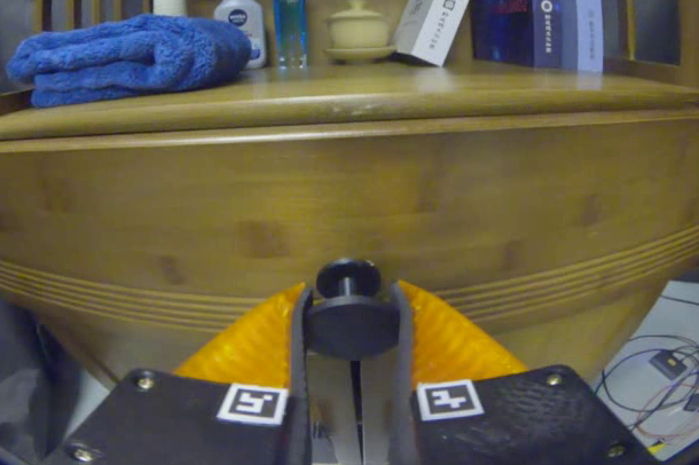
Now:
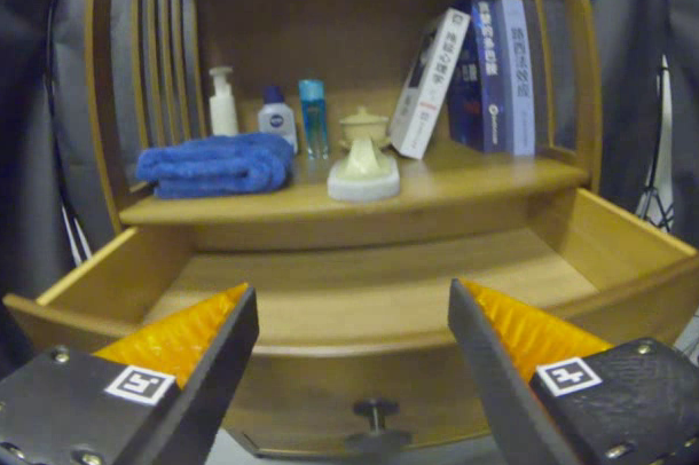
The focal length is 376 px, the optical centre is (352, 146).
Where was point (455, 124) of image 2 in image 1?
[485, 37]
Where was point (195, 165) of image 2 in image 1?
[78, 47]
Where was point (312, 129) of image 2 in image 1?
[286, 29]
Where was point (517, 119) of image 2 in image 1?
[581, 21]
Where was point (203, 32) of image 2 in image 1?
out of view
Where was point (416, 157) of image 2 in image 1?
[434, 61]
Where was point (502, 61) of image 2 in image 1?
out of view
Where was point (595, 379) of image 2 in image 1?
on the gripper
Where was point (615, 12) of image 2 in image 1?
out of view
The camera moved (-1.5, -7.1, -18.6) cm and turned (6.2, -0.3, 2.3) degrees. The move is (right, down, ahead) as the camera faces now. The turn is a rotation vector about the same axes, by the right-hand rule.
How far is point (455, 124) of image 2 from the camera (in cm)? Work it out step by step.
In image 1: (485, 37)
Lens distortion: too large to triangulate
Estimated depth ≈ 64.8 cm
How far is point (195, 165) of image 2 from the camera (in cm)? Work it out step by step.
In image 1: (78, 47)
Lens distortion: too large to triangulate
Estimated depth ≈ 39.5 cm
